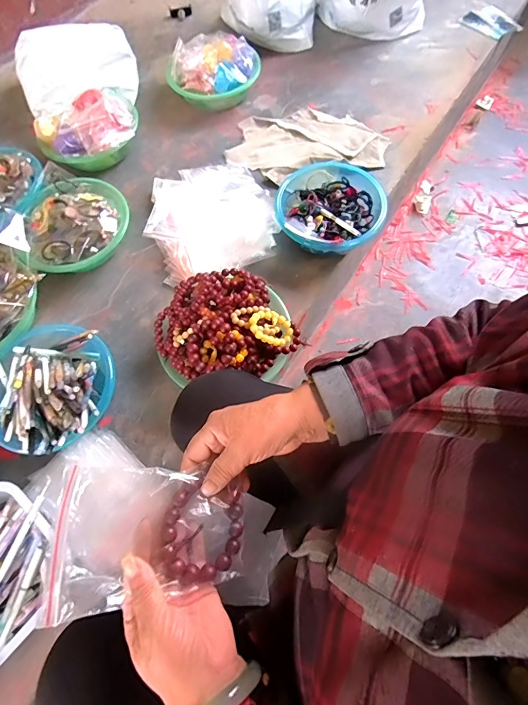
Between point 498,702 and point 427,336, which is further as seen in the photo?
point 427,336

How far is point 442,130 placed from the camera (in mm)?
991

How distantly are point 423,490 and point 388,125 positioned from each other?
3.385 feet

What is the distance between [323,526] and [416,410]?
0.121 meters

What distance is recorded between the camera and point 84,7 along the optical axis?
1246 mm

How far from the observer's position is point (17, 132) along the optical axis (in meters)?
1.017

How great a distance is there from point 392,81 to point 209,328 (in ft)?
3.075

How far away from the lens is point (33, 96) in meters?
0.968

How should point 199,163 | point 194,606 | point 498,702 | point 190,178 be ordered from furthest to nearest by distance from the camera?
point 199,163 → point 190,178 → point 194,606 → point 498,702

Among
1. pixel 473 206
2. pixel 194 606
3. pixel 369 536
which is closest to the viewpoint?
pixel 369 536

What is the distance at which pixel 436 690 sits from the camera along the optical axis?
164 millimetres

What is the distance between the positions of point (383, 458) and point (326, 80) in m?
1.151

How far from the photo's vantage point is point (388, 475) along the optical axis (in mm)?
252

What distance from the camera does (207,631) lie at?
12.01 inches

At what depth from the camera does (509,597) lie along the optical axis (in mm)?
160

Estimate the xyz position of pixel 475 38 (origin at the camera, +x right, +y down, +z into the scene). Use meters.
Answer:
(0.610, -0.903, 1.079)

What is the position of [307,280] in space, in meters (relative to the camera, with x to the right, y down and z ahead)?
(0.093, -0.153, 0.798)

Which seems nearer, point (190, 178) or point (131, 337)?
point (131, 337)

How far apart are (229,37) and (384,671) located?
4.069 ft

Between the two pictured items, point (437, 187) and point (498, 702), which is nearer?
point (498, 702)

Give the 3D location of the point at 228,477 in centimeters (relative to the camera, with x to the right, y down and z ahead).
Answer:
(-3.2, 11.2, 33.6)

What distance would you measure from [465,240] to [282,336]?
27.94 inches

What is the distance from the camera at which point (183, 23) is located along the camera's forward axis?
1177 millimetres
